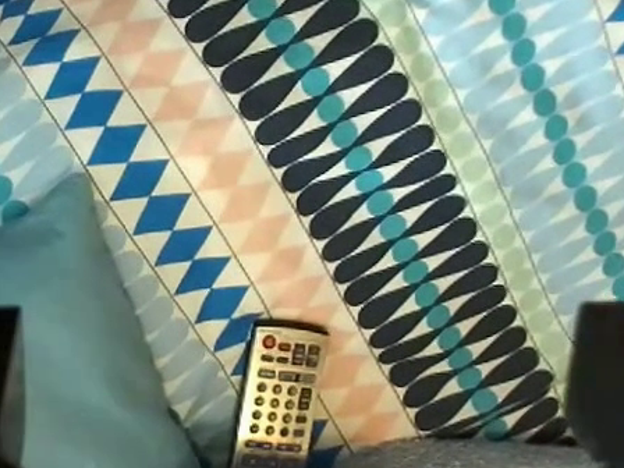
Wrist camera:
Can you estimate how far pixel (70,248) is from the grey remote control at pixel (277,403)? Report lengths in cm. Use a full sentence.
The grey remote control at pixel (277,403) and pixel (70,248) are 19cm apart.
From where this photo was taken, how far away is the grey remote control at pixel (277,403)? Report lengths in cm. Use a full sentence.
Relative to the camera, the grey remote control at pixel (277,403) sits at a depth of 66cm.
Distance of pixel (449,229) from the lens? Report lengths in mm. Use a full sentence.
The distance from the camera to pixel (449,229) is 674mm.
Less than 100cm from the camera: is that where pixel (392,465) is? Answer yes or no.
Yes
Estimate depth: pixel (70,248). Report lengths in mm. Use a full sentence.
Pixel (70,248) is at a depth of 546mm.
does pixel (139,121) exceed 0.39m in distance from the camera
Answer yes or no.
Yes
